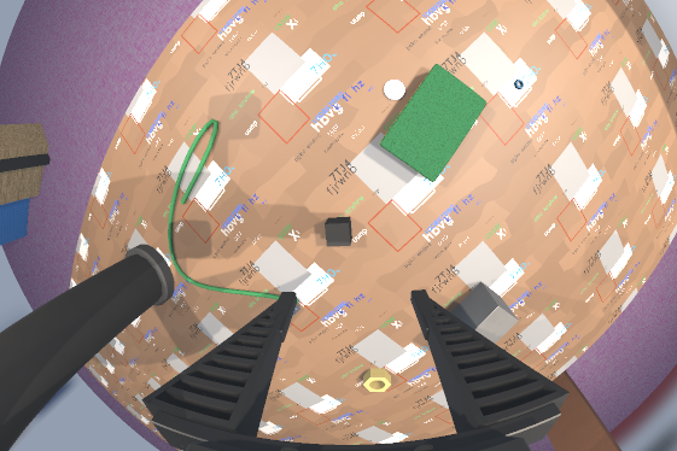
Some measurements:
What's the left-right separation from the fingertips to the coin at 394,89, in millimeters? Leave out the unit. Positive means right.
40
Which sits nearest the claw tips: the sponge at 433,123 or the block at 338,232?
block
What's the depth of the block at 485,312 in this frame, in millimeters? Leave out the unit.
239
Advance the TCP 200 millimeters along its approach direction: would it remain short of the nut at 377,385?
no
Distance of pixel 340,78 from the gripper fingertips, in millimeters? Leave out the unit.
202
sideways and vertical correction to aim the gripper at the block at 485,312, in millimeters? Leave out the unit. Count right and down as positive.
[133, 78]
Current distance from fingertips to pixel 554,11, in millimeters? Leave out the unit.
375
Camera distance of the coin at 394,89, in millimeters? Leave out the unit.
254
